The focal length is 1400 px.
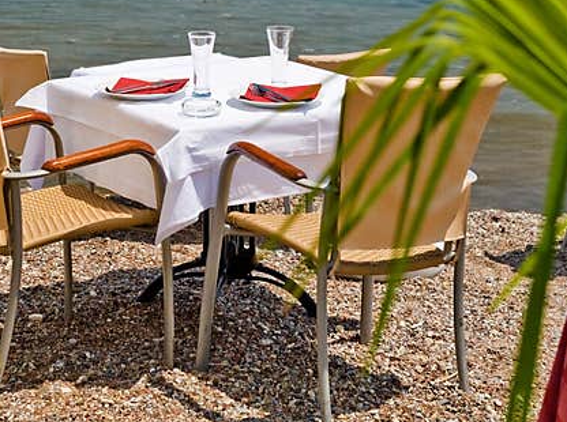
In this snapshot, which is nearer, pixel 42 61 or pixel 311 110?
pixel 311 110

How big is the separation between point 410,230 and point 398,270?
0.04 meters

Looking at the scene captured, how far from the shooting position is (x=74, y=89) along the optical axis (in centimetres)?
513

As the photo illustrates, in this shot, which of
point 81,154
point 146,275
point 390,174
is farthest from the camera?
point 146,275

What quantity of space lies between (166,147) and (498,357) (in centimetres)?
139

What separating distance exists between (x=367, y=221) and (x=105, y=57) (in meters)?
9.72

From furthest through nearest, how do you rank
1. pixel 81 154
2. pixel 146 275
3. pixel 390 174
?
pixel 146 275
pixel 81 154
pixel 390 174

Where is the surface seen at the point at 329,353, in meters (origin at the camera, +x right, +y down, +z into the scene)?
(0.16, 0.50, 4.96)

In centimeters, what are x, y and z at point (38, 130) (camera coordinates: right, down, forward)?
(-93, -31, 530)

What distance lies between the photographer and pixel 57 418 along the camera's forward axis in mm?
4300

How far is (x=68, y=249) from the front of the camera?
4978 mm

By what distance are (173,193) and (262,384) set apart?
0.69 metres

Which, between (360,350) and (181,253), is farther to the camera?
(181,253)

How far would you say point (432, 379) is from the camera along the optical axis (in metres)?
4.74

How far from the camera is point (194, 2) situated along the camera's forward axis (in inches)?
706

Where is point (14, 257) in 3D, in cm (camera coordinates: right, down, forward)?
(-87, 15, 453)

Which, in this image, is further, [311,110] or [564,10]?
[311,110]

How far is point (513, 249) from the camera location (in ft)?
21.1

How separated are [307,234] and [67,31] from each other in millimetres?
11040

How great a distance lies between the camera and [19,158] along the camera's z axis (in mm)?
5918

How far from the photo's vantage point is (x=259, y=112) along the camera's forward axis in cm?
479

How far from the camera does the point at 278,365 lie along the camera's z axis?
15.7 feet

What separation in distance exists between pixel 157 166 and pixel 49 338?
80 cm
